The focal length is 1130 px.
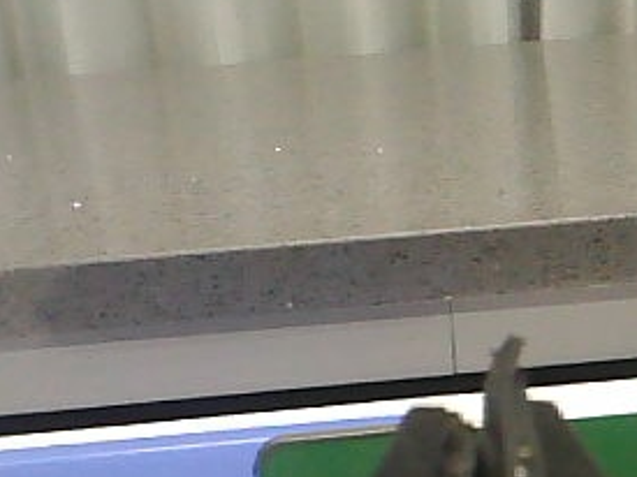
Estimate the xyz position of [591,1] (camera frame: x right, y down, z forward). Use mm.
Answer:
(291, -254, 1185)

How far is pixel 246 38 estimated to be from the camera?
4.002ft

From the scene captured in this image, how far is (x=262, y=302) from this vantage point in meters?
0.61

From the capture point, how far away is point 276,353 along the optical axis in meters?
0.63

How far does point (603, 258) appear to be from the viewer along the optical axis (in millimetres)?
587

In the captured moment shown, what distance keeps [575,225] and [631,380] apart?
3.70 inches

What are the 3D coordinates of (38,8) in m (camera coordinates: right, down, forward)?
(-0.290, -0.242, 1.247)

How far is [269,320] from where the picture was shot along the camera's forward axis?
0.62 meters

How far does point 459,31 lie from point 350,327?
65.7cm

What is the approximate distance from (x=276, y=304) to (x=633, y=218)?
194 mm

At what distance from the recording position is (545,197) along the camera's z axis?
2.055ft

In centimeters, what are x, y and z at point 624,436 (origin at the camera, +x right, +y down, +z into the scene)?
(11.4, 7.4, 41.6)

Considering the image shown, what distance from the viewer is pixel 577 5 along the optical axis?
118.5 cm

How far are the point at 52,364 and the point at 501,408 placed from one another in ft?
1.82

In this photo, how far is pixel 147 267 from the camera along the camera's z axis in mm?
612

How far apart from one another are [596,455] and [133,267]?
11.46 inches

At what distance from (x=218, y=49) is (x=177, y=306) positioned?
645 mm

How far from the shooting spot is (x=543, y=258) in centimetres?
59.0
